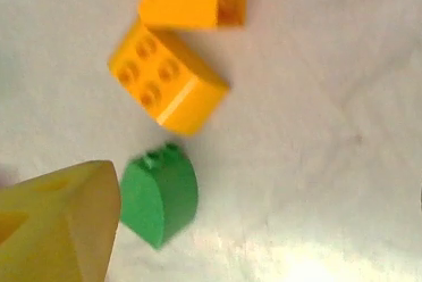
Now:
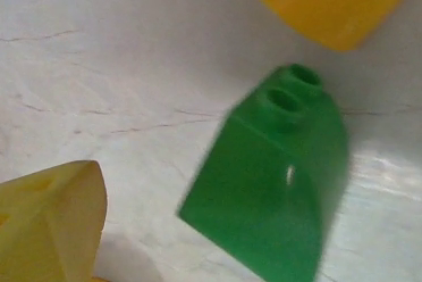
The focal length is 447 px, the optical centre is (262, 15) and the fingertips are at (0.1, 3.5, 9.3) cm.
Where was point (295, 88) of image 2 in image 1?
[164, 152]
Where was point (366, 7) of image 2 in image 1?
[192, 115]
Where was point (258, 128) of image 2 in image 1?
[142, 170]
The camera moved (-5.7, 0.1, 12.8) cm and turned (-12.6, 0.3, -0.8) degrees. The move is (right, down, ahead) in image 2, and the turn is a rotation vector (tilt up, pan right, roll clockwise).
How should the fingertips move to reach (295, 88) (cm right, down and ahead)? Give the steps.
Match in image 1: (164, 152)
Lens distortion: small
With the camera's turn undone = (164, 152) rotated by (12.6, -0.3, 0.8) degrees = (164, 48)
Disparity in x = 164 − 295 = -131 px
Pixels from centre = 164 − 262 = -98 px
Depth = (focal length × move right − pixels from centre × move ahead) / disparity = (447 × (-5.7) − (-98) × 12.8) / (-131) = (-2547.9 − (-1254.4)) / (-131) = -1293.5 / (-131) = 9.9 cm
Right of the camera = (x − centre x) × depth / focal length = (295 − 262) × 9.9 / 447 = 0.7 cm
Down from the camera = (y − centre y) × depth / focal length = (88 − 15) × 9.9 / 447 = 1.6 cm
Offset = (right, down, depth) − fingertips = (0.7, 1.6, 9.9) − (0.1, 3.5, 9.3) = (0.6, -1.9, 0.6) cm
Between the fingers? maybe
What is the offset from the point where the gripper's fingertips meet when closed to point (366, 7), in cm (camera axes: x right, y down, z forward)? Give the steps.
Match in image 1: (192, 115)
Lens distortion: small
With the camera's turn undone = (192, 115) rotated by (12.6, -0.3, 0.8) degrees = (191, 14)
Disparity in x = 191 − 366 = -175 px
Pixels from centre = 191 − 262 = -71 px
Depth = (focal length × move right − pixels from centre × move ahead) / disparity = (447 × (-5.7) − (-71) × 12.8) / (-175) = (-2547.9 − (-908.8)) / (-175) = -1639.1 / (-175) = 9.4 cm
Right of the camera = (x − centre x) × depth / focal length = (366 − 262) × 9.4 / 447 = 2.2 cm
Down from the camera = (y − centre y) × depth / focal length = (7 − 15) × 9.4 / 447 = -0.2 cm
Offset = (right, down, depth) − fingertips = (2.2, -0.2, 9.4) − (0.1, 3.5, 9.3) = (2.1, -3.7, 0.1) cm
Between the fingers? no
